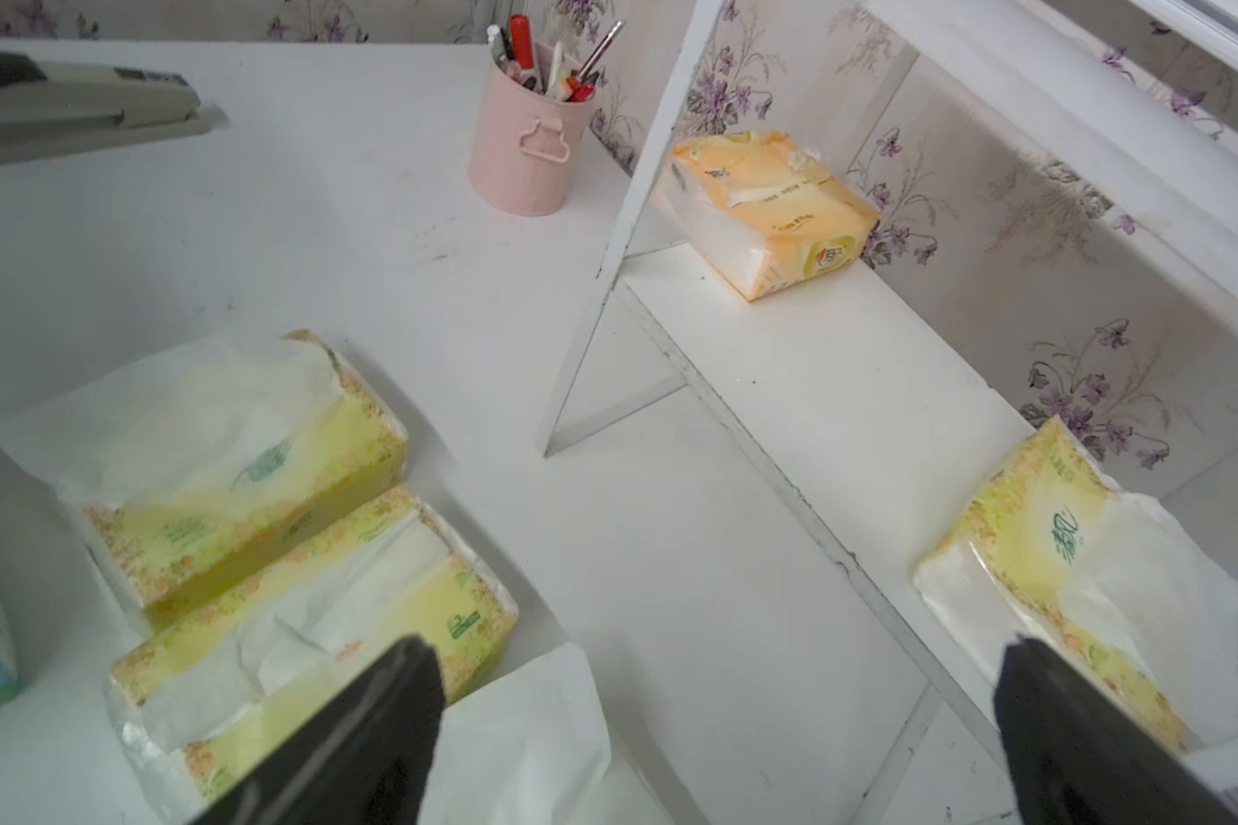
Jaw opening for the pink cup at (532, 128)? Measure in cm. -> About 8.9 cm.
